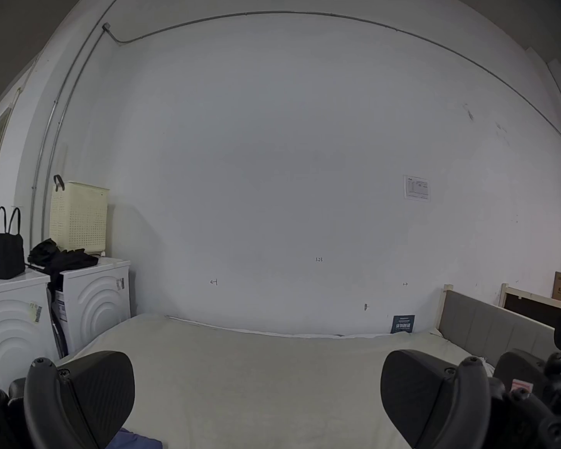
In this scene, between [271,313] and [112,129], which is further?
[112,129]

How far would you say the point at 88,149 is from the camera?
1412 mm

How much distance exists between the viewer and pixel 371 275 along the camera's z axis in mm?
1296

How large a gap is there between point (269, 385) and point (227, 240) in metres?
0.879

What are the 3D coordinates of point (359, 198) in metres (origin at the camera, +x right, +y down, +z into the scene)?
(0.496, -0.171, 1.329)

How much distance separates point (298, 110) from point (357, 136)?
0.430 meters

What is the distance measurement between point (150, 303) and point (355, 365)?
1.383m

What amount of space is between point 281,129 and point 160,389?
1.521 metres

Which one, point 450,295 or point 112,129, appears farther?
point 112,129

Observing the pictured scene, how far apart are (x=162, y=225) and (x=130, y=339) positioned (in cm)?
78.9

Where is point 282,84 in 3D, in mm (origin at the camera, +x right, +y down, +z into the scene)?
(32, -1015, 1389)

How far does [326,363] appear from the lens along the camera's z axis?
2.846 ft

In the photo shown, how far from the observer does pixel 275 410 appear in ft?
1.772

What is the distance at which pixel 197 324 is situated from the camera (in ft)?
3.734

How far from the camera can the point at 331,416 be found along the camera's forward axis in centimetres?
51.5

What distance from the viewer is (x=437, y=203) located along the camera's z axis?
51.86 inches

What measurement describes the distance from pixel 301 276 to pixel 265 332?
1.404ft

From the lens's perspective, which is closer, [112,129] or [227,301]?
[227,301]

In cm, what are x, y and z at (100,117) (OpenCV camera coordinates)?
(-164.2, -107.3, 142.9)

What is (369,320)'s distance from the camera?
127.3 centimetres

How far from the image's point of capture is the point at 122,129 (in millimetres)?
1407
